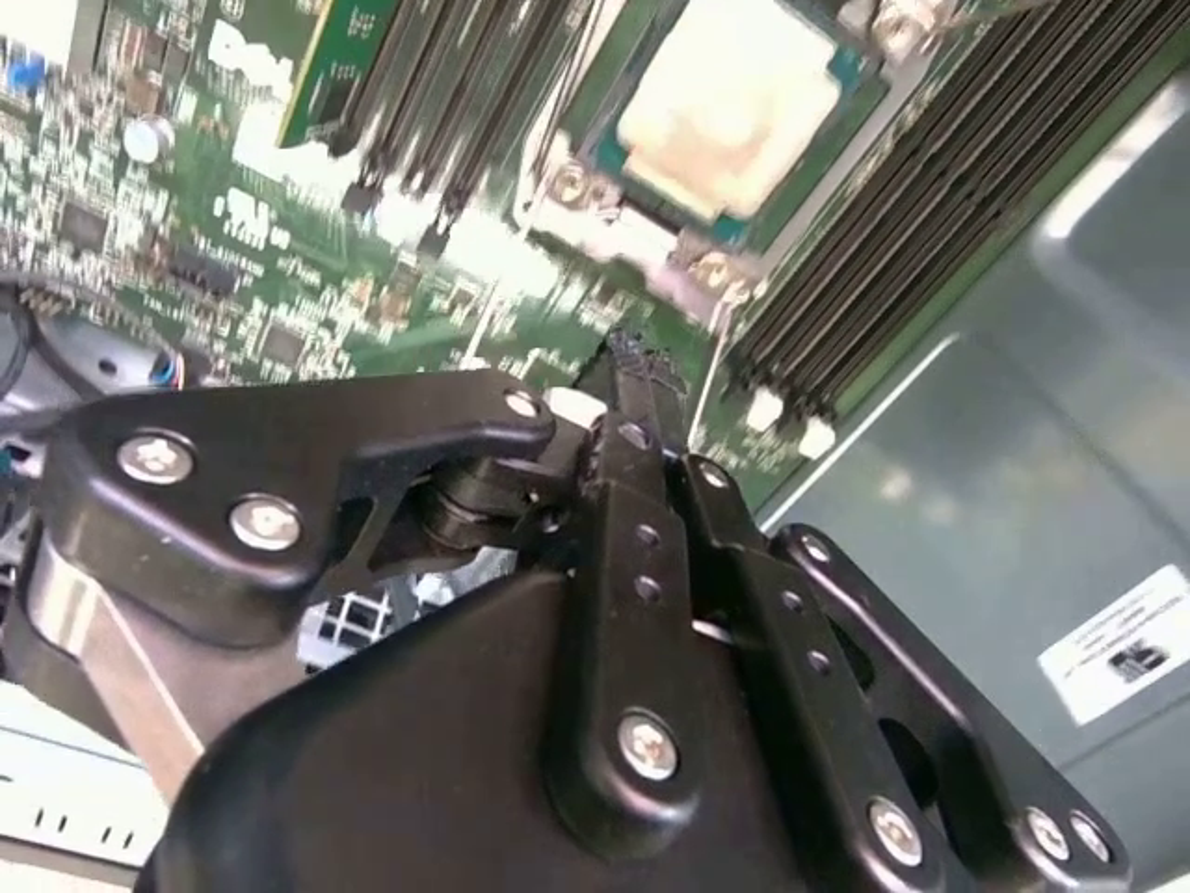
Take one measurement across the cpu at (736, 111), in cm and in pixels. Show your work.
Physical size ≈ 4.3 cm
Opposite edges: (654, 56), (799, 153)
Size in pixels = √((799 − 654)² + (153 − 56)²) = 174 px
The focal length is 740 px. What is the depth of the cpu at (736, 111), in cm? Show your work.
Depth = focal length × physical size ÷ size in pixels = 740 × 4.3 ÷ 174 = 18.3 cm
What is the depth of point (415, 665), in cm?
6.7
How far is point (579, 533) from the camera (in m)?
0.096
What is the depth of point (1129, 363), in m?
0.159
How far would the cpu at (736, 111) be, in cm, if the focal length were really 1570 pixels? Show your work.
Depth = focal length × physical size ÷ size in pixels = 1570 × 4.3 ÷ 174 = 38.8 cm
